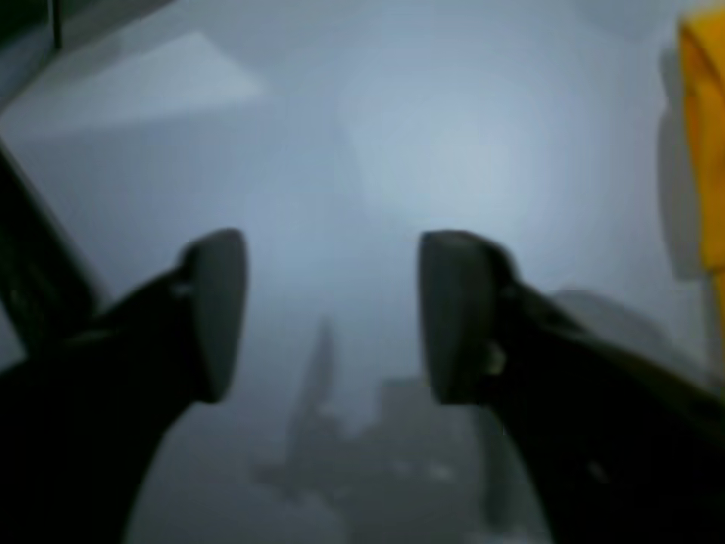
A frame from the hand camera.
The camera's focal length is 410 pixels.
In this image, point <67, 143> is behind point <161, 501> by roughly 7.3cm.
Straight-line distance, point <417, 205> to point <644, 47>: 10.4cm.
Along the camera's viewing axis, point <301, 393> is 25.3cm out.
Point <417, 205> has a depth from the camera of 20.6cm.
Between point <161, 501> and point <389, 151>, the distance is 35.4cm.
Of point <644, 47> and point <389, 151>, the more remote from the camera is point <389, 151>.
